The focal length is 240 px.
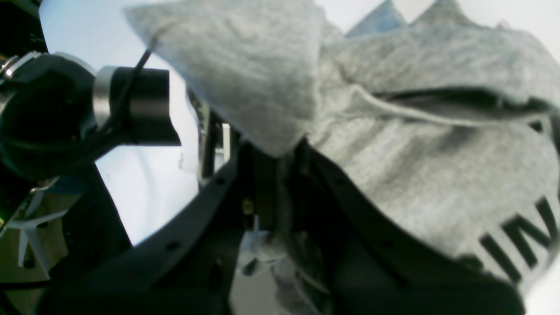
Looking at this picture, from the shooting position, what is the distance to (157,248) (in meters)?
0.06

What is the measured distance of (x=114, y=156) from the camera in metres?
0.32

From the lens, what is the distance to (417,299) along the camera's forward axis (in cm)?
4.0
